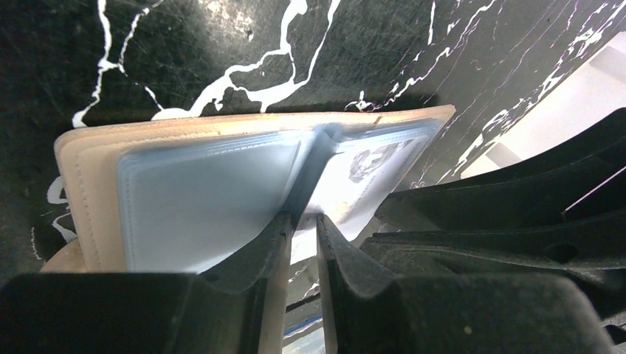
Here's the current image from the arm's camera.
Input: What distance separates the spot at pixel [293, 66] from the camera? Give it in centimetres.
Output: 9.3 cm
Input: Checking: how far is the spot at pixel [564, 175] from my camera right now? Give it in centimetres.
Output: 13.9 cm
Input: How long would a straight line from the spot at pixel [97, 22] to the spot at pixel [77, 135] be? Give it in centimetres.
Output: 2.6 cm
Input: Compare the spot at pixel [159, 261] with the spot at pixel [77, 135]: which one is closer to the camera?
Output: the spot at pixel [77, 135]
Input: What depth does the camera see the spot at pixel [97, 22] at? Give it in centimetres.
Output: 6.0 cm
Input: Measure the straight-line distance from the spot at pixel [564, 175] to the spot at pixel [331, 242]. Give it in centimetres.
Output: 11.4 cm
